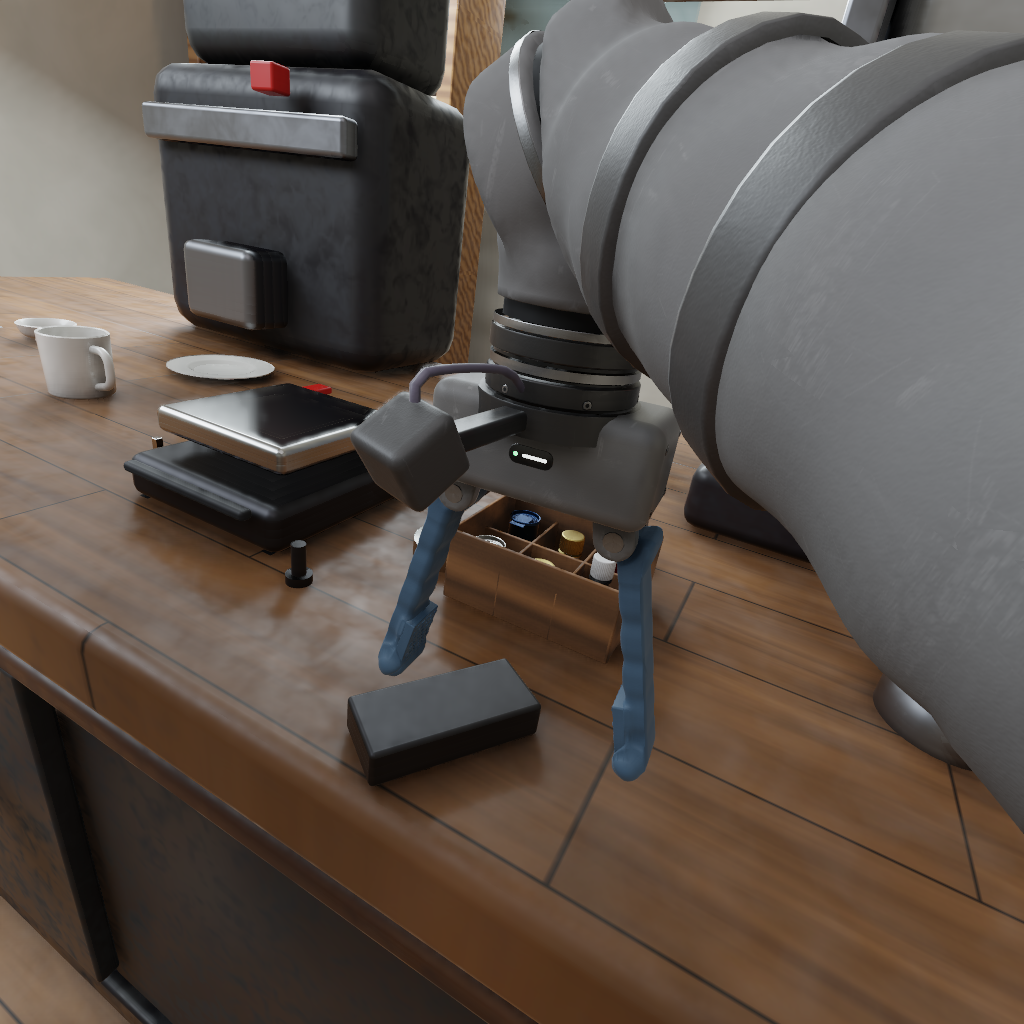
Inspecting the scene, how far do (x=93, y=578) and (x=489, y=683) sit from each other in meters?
0.33

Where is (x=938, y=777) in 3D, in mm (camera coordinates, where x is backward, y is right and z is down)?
(-393, 285, 177)

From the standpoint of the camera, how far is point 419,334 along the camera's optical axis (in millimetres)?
1204

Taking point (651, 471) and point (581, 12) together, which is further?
point (651, 471)

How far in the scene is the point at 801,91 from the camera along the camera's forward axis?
0.09 meters

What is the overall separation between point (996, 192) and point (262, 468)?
543mm

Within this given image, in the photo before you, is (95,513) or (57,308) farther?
(57,308)

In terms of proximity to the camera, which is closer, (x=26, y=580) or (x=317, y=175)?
(x=26, y=580)

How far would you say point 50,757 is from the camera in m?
0.68

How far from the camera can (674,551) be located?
0.64 m

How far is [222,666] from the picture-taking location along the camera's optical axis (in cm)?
39.4

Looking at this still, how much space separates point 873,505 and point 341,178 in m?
1.14

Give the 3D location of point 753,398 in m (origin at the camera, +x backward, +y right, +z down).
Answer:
(-0.081, 0.033, -0.016)

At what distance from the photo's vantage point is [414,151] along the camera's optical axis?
1027 mm

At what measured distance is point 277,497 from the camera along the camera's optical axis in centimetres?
53.0

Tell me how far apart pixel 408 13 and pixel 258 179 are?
0.38 m

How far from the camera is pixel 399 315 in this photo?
3.703 ft

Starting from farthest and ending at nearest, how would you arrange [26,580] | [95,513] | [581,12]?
[95,513] > [26,580] > [581,12]

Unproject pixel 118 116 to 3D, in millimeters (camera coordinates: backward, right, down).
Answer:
(-2563, -1717, -1726)

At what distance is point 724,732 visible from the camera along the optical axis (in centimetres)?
40.3

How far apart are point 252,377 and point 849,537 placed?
3.485ft

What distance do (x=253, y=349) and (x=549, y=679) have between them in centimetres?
108.1

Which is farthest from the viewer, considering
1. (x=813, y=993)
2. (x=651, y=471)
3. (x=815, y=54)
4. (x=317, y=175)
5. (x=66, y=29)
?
(x=66, y=29)
